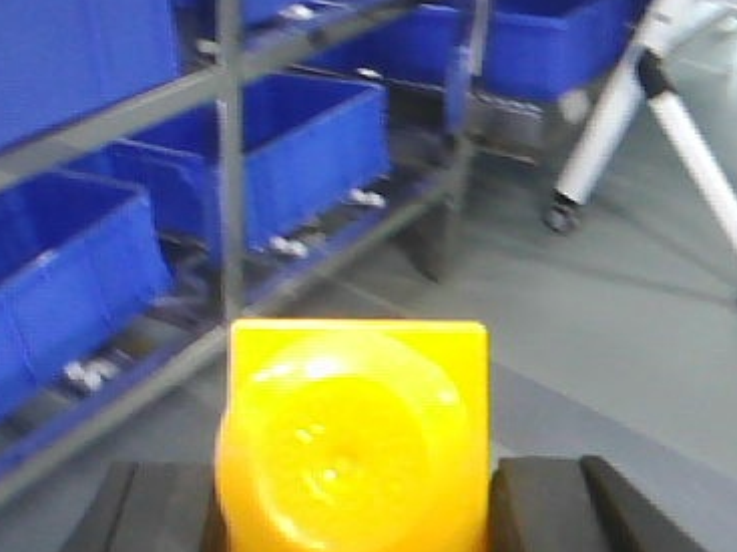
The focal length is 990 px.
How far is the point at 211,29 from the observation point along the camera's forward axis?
3.998 feet

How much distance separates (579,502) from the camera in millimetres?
99

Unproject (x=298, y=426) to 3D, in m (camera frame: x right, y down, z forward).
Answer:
(-0.007, 0.015, 0.097)

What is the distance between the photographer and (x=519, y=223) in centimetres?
227.7

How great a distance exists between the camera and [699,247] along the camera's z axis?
7.334 feet

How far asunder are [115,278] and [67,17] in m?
0.467

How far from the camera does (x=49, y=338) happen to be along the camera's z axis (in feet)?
4.265

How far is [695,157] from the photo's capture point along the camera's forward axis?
6.407 ft

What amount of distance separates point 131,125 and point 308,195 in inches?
22.69

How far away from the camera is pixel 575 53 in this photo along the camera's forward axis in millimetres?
1950

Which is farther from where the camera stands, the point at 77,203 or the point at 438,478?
the point at 77,203

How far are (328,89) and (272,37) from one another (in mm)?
551

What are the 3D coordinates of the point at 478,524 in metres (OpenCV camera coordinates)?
(0.011, 0.025, 0.100)

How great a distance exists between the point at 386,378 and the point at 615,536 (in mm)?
26

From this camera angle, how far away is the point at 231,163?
130.4 centimetres

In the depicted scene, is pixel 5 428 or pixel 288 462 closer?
pixel 288 462

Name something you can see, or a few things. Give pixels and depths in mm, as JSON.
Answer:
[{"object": "yellow block", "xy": [358, 402], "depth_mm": 98}]

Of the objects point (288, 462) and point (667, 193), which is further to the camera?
point (667, 193)
